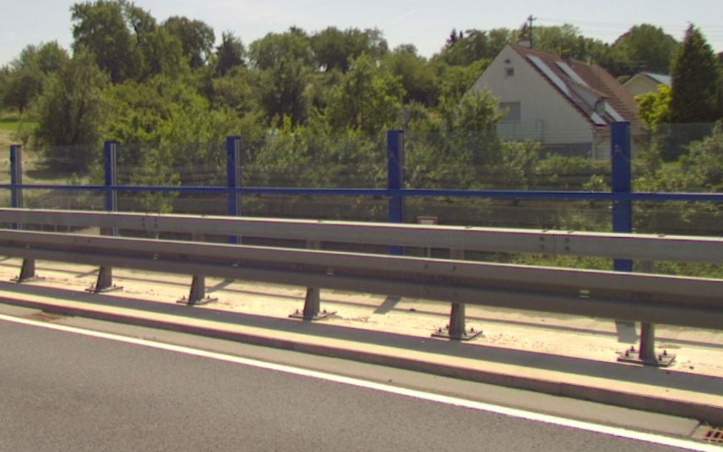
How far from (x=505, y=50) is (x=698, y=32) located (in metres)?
12.7

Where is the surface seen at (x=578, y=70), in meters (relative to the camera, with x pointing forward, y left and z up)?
(70.69, -16.53, 11.93)

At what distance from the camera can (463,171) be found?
35.9 m

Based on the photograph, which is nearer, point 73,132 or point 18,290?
point 18,290

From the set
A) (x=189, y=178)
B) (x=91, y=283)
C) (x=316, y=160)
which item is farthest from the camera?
(x=316, y=160)

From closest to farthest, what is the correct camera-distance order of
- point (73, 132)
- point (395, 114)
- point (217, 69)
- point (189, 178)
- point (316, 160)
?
point (189, 178) → point (316, 160) → point (395, 114) → point (73, 132) → point (217, 69)

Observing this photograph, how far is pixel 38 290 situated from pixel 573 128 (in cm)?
4184

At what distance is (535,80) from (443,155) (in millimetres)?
14030

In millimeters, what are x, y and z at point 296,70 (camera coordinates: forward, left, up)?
(62633, 4779, 11182)

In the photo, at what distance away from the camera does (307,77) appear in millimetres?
62712

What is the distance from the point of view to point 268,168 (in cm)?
3164

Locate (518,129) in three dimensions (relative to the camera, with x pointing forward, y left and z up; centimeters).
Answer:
(4979, -845, 527)

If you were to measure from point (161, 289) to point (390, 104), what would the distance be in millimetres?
27866

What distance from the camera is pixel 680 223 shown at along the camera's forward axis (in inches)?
1599

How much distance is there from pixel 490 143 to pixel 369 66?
6168 millimetres

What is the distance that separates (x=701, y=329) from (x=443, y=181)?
2822cm

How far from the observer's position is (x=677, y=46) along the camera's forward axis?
55.1 m

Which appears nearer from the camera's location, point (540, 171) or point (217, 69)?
point (540, 171)

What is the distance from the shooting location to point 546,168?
1606 inches

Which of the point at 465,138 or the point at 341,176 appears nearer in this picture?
the point at 341,176

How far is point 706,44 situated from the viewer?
178 feet

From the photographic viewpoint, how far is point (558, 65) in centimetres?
5691

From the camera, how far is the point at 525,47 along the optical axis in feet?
173
